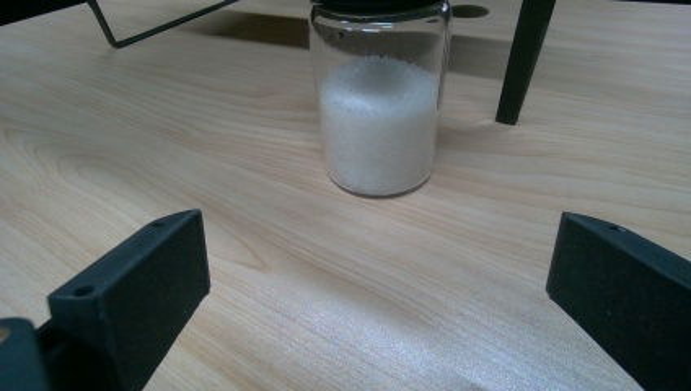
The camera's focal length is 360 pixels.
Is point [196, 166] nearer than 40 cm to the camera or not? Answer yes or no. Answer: yes
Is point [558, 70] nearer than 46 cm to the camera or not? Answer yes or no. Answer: yes
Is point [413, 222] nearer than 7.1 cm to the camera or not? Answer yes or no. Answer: no
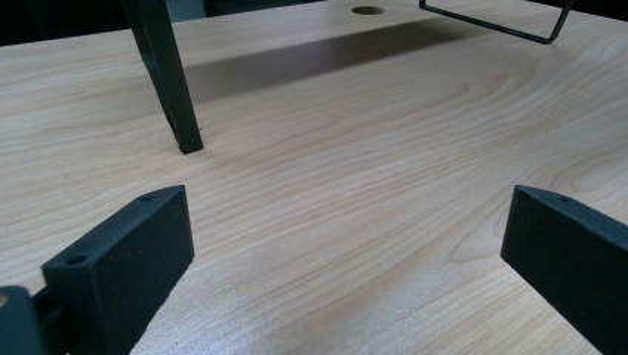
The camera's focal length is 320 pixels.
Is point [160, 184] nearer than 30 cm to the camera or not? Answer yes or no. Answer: yes
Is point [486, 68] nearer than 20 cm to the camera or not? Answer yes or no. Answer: no
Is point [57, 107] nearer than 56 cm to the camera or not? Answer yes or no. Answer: yes
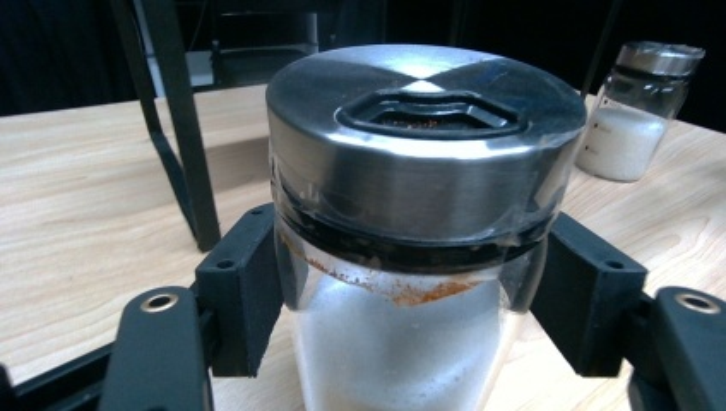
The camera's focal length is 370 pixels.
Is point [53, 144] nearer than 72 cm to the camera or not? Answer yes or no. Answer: yes
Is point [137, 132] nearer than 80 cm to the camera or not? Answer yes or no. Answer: yes
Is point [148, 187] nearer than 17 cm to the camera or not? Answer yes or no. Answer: no
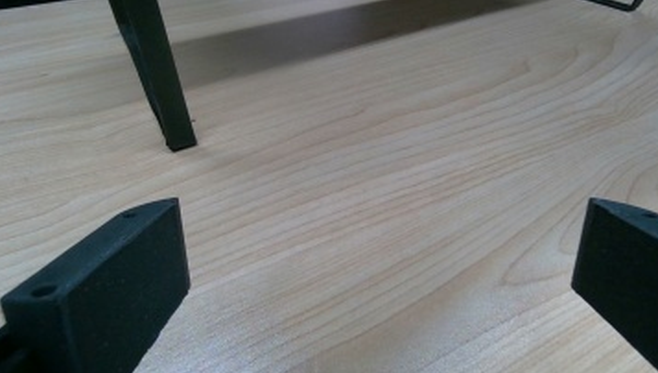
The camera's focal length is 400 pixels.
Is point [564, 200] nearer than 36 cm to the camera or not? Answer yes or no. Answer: yes
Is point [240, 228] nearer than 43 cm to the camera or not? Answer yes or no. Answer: yes
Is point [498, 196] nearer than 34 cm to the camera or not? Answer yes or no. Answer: yes
